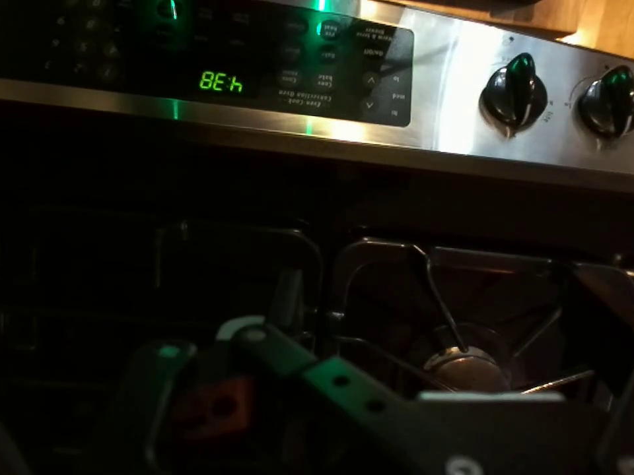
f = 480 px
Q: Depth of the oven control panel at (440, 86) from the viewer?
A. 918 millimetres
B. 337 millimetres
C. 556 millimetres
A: B. 337 millimetres
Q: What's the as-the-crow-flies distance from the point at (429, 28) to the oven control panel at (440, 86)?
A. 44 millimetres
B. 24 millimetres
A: A. 44 millimetres
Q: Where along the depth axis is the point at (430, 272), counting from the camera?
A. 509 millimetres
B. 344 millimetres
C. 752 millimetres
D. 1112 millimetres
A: B. 344 millimetres
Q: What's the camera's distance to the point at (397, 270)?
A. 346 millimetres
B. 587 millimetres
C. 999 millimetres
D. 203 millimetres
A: A. 346 millimetres
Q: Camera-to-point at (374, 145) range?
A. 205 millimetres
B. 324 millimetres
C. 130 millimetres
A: B. 324 millimetres
